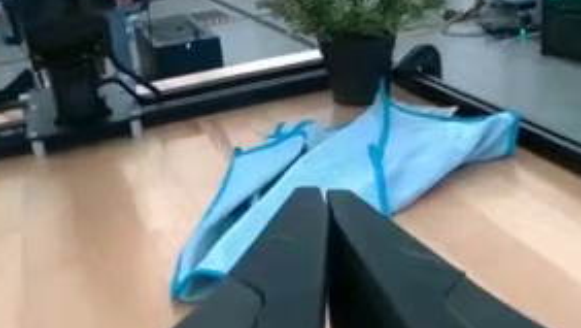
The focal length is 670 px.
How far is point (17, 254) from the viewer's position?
0.548 m

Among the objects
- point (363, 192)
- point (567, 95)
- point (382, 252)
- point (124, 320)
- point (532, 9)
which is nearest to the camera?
point (382, 252)

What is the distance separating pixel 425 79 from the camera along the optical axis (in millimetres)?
777

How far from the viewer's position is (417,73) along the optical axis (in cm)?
79.6

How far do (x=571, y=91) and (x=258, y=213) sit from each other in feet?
10.506

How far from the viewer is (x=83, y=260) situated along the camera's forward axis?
0.525 meters

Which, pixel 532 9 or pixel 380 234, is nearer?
pixel 380 234

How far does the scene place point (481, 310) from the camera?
2.65 inches

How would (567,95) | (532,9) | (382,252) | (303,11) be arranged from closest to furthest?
1. (382,252)
2. (303,11)
3. (567,95)
4. (532,9)

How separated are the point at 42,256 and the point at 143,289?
0.116m

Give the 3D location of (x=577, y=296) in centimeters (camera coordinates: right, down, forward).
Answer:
(17.7, 8.1, 42.4)

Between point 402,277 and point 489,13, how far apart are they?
4660mm

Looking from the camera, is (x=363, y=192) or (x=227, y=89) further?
(x=227, y=89)

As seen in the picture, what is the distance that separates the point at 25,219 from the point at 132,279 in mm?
176

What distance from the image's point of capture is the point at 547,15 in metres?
3.809

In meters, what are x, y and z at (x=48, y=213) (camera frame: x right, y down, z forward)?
(-0.225, 0.045, 0.614)

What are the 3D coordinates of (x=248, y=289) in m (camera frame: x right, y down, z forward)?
(-0.004, 0.013, 0.070)

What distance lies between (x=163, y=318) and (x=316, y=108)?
399mm

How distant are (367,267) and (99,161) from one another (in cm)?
67.8

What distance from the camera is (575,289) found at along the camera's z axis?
43.1 centimetres

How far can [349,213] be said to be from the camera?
0.312ft

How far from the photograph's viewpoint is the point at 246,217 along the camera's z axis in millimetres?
531

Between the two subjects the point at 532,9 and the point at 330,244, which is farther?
the point at 532,9
